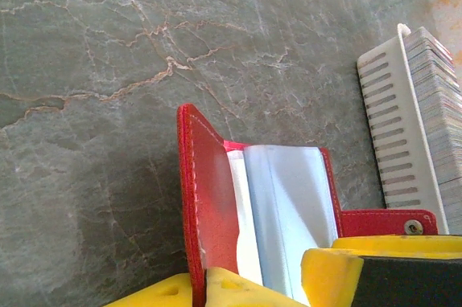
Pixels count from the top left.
1. If the image were mirrored left to right before planning, on which side, right or left, would the white rack at pixel (385, 120) appear?
Left.
2. If the image were mistakenly rotated 180 degrees, which side of centre would the white rack at pixel (385, 120) land on, left or right?
Left.
